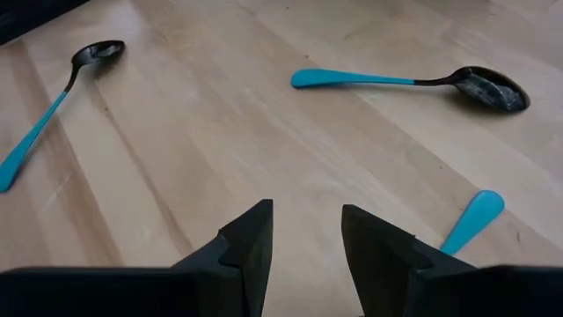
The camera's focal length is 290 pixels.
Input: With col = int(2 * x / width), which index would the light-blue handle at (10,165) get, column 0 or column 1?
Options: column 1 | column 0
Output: column 0
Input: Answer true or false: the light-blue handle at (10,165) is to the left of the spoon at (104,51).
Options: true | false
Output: true
